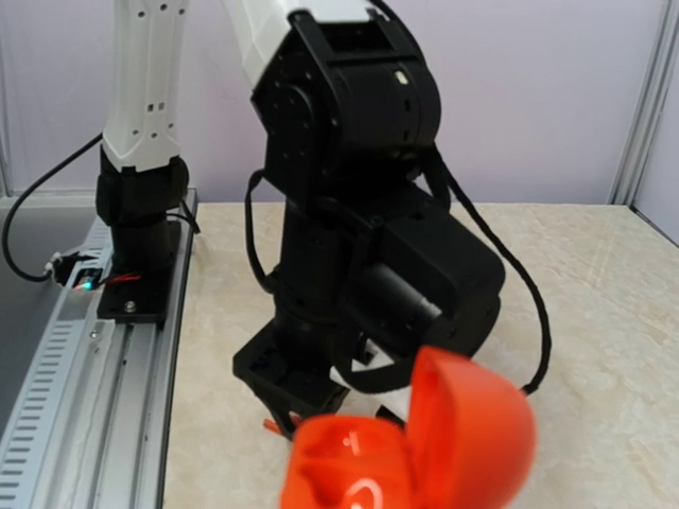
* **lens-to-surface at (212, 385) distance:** 44.9 centimeters
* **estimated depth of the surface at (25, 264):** 58.3 centimeters
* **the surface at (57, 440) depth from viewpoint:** 37.8 centimeters
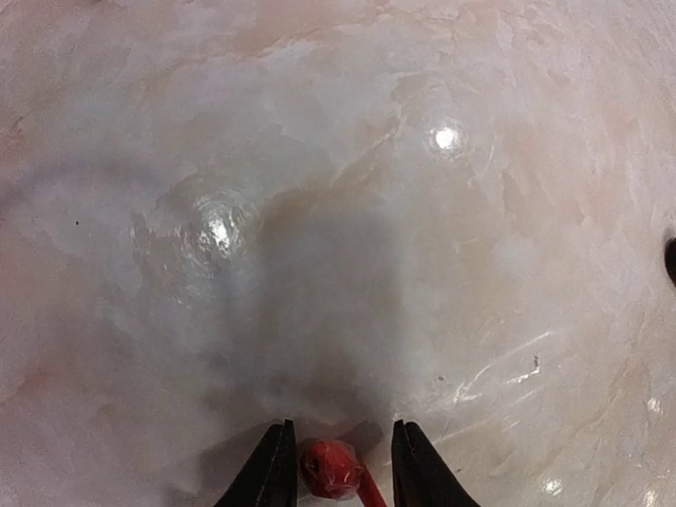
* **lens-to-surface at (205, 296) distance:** 9.3 centimeters
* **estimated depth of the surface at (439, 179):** 10.5 centimeters
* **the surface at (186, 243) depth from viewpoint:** 9.2 centimeters
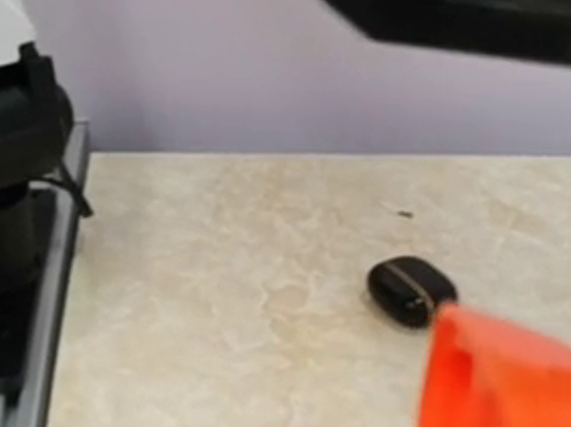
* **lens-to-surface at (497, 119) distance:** 84.1 centimeters
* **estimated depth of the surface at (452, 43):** 17.4 centimeters
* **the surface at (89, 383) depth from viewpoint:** 54.4 centimeters
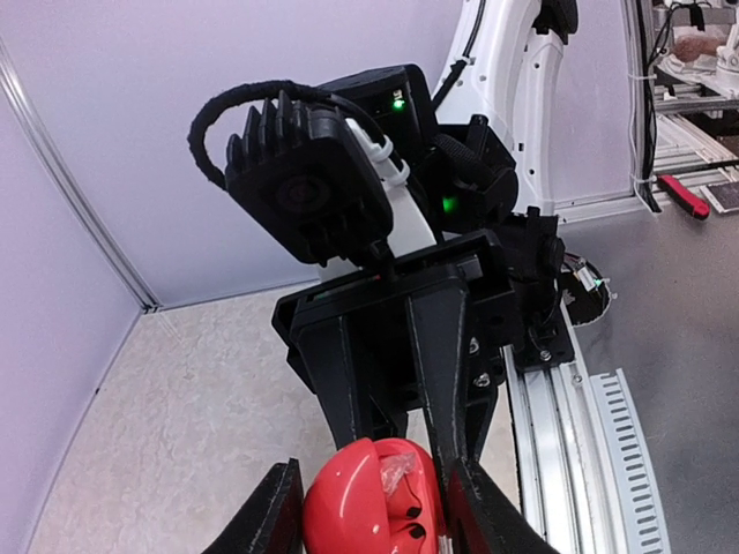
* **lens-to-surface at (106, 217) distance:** 72.0 centimeters
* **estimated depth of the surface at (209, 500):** 40.9 centimeters
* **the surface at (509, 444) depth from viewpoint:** 36.4 centimeters
